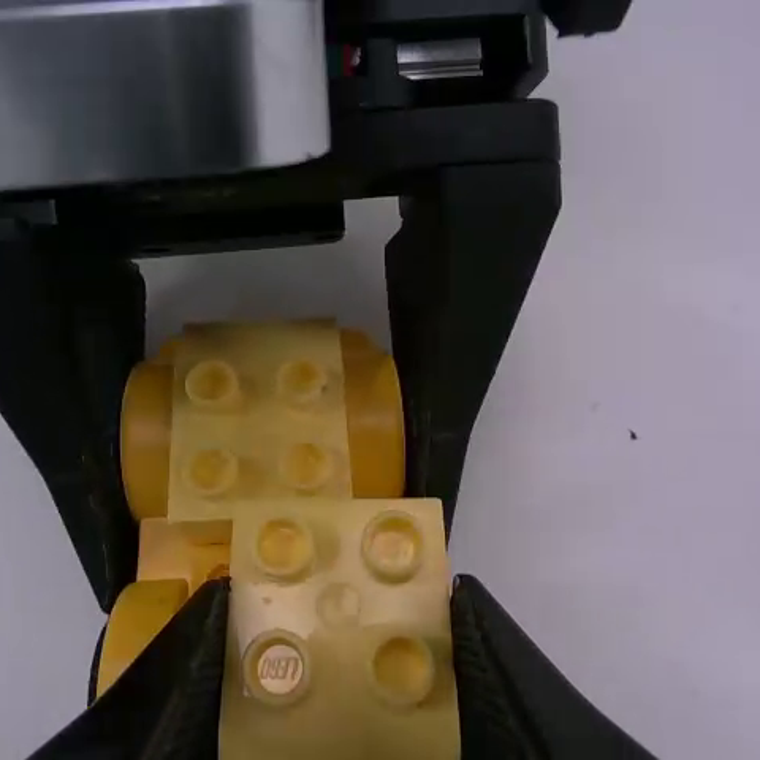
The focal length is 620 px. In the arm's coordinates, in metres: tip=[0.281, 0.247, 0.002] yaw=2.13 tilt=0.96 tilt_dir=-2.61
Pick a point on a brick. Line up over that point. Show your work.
Brick: at (338, 610)
Spot straight below the gripper: (343, 614)
Error right in the image ≈ -0.001 m
Error up in the image ≈ 0.000 m
Image right, in the arm's axes = (cos(yaw), sin(yaw)) = (cos(2.13), sin(2.13)) = (-0.531, 0.848)
Image up, in the arm's axes = (-sin(yaw), cos(yaw)) = (-0.848, -0.531)
Move = error right · image right + error up · image up = -0.001 · (-0.531, 0.848) + 0.000 · (-0.848, -0.531) = (0.001, -0.001) m
Target = tip + move = (0.281, 0.247) + (0.001, -0.001) = (0.282, 0.246) m
Length of the move = √(0.001² + (-0.001)²) = 0.001 m
Lined up already (within 0.02 m)? 0.001 < 0.02, so yes
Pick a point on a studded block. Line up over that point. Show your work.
Studded block: at (260, 417)
Spot straight below the gripper: (343, 614)
Error right in the image ≈ -0.015 m
Error up in the image ≈ 0.034 m
Image right, in the arm's axes = (cos(yaw), sin(yaw)) = (cos(2.13), sin(2.13)) = (-0.531, 0.848)
Image up, in the arm's axes = (-sin(yaw), cos(yaw)) = (-0.848, -0.531)
Move = error right · image right + error up · image up = -0.015 · (-0.531, 0.848) + 0.034 · (-0.848, -0.531) = (-0.021, -0.031) m
Target = tip + move = (0.281, 0.247) + (-0.021, -0.031) = (0.260, 0.216) m
Length of the move = √((-0.021)² + (-0.031)²) = 0.037 m
Lined up already (within 0.02 m)? 0.037 ≥ 0.02, so no
